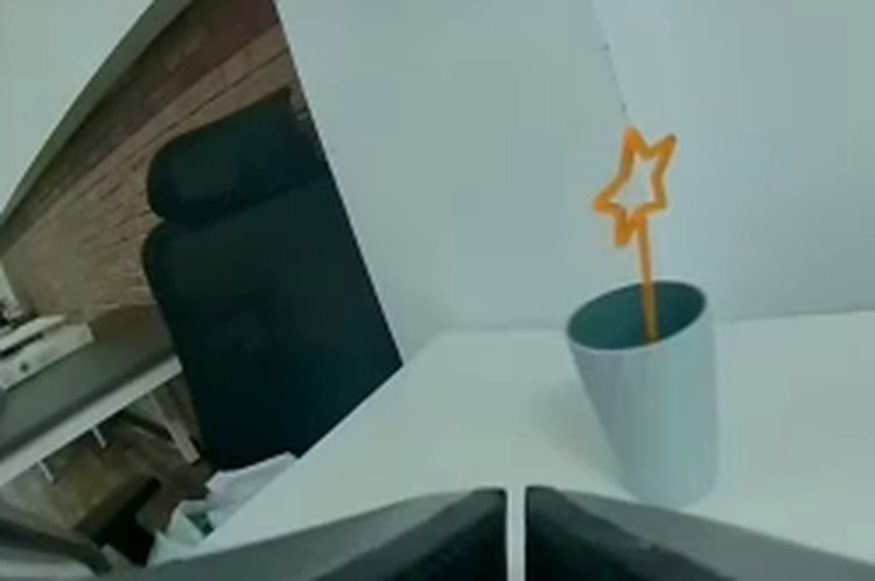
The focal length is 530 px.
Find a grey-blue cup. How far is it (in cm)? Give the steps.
Pixel: (656, 397)
Endpoints: (589, 398), (715, 390)
Span in pixels = √((715 - 589)² + (398 - 390)²) = 126 px
True span ≈ 6.5 cm
Depth = focal length × true span / span in pixels = 530 × 6.5 / 126 = 27.3 cm
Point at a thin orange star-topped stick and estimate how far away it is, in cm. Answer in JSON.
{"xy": [631, 222], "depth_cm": 19.0}
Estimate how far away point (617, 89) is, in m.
0.439
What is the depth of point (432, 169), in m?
0.574
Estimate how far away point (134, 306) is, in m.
1.681
